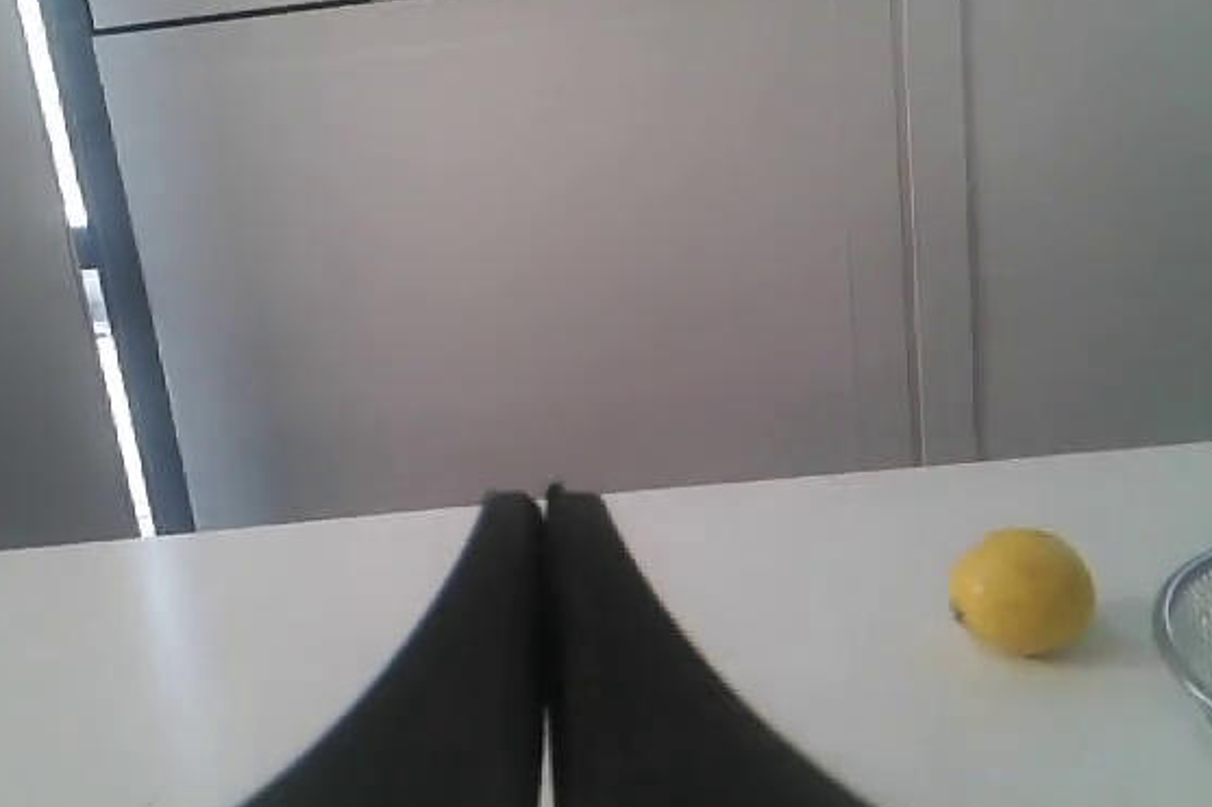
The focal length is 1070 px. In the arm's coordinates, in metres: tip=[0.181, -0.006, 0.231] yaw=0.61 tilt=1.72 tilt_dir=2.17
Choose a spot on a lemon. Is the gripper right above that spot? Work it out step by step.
Lemon: pixel (1021, 592)
Going straight down, the gripper lands: below the picture
Offset right in the picture ≈ 0.207 m
Offset up in the picture ≈ 0.338 m
Picture right, in the arm's axes = (cos(yaw), sin(yaw)) = (cos(0.61), sin(0.61)) = (0.820, 0.573)
Picture up, in the arm's axes = (-sin(yaw), cos(yaw)) = (-0.573, 0.820)
Move = offset right × picture right + offset up × picture up = 0.207 × (0.820, 0.573) + 0.338 × (-0.573, 0.820) = (-0.024, 0.396) m
Target = tip + move = (0.181, -0.006) + (-0.024, 0.396) = (0.157, 0.390) m
Length of the move = √((-0.024)² + 0.396²) = 0.397 m
Lined up (within 0.02 m)? 0.397 ≥ 0.02, so no
